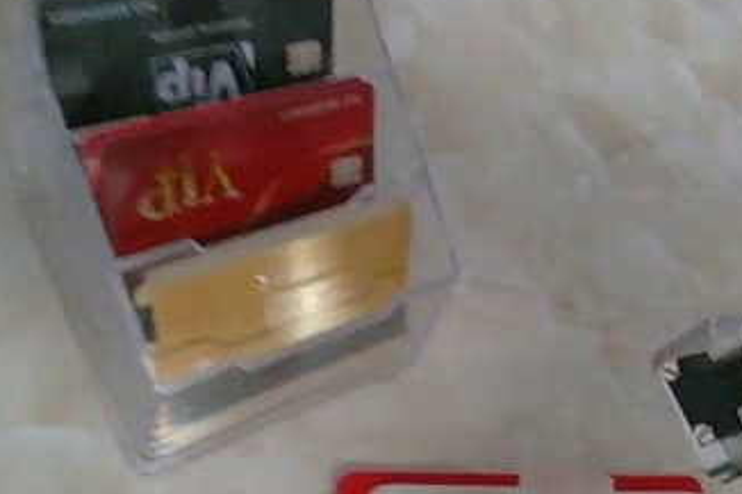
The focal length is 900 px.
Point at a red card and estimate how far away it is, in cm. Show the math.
Pixel: (212, 171)
Edge pixels: (223, 101), (250, 227)
Size in the image = √((250 - 223)² + (227 - 101)²) = 129 px
Real size ≈ 3.7 cm
Depth = focal length · real size / size in the image = 900 · 3.7 / 129 = 25.8 cm
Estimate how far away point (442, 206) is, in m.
0.34
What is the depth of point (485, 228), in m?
0.34
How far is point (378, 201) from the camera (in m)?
0.27
